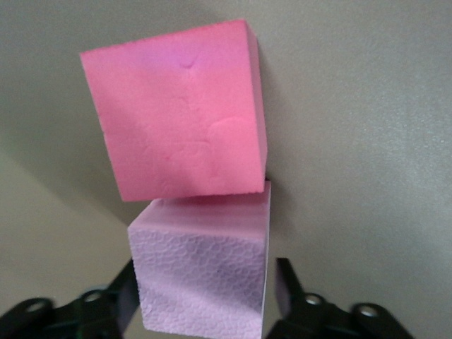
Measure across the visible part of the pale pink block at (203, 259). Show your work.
Physical size ≈ 5.8 cm
Endpoints: (133, 259), (267, 259)
Apparent size = 267 − 133 = 134 px
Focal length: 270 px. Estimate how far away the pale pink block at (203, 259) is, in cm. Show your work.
Depth = focal length × physical size / apparent size = 270 × 5.8 / 134 = 11.7 cm
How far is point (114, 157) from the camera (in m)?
0.11
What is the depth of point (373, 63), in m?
0.13
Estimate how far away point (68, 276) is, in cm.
21.8
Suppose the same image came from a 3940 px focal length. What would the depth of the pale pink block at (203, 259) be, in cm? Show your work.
Depth = focal length × physical size / apparent size = 3940 × 5.8 / 134 = 170.5 cm
